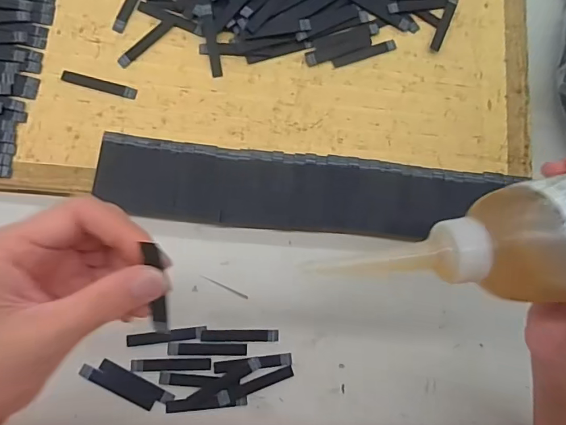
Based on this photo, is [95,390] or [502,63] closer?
[95,390]

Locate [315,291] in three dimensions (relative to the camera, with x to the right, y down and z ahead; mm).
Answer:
(27, 65, 365)

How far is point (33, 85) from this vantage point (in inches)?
14.14

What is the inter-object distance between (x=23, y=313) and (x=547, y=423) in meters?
0.319

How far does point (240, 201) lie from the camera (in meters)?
0.356

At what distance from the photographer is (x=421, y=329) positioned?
1.209ft

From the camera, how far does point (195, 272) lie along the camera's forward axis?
14.11 inches

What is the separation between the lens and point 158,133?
36.1cm

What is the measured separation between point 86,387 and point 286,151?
24.1cm

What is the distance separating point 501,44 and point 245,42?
232 mm

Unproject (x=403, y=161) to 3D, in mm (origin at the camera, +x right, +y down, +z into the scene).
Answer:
(103, -44, 378)

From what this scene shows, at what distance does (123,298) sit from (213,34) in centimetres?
25.5

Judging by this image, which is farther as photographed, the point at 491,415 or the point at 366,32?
the point at 366,32

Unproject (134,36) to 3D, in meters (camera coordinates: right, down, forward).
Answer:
(-0.126, -0.149, 0.376)

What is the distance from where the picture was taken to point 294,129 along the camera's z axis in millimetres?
374

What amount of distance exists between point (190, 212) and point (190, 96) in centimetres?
9.7

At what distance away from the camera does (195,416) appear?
338mm

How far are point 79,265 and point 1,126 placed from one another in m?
0.185

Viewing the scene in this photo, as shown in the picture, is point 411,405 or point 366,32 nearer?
point 411,405

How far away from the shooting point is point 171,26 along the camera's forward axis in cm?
38.0

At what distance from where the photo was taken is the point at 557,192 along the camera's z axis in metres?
0.192
